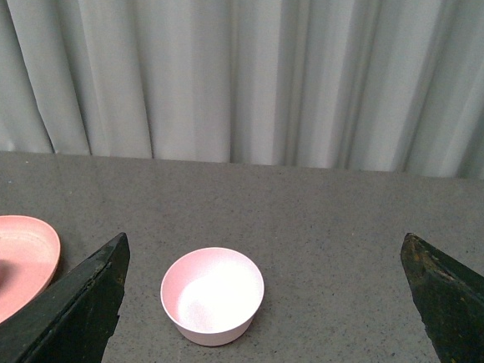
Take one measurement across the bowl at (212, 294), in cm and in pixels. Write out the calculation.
Real span ≈ 12.0 cm
Edges: (178, 259), (247, 327)
Span in pixels = √((247 - 178)² + (327 - 259)²) = 97 px
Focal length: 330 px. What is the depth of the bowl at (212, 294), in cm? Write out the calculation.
Distance from the camera = focal length × real span / span in pixels = 330 × 12.0 / 97 = 40.8 cm
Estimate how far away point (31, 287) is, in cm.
42.7
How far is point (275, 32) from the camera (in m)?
0.580
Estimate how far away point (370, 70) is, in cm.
64.2
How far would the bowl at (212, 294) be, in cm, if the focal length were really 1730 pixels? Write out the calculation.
Distance from the camera = focal length × real span / span in pixels = 1730 × 12.0 / 97 = 214.0 cm
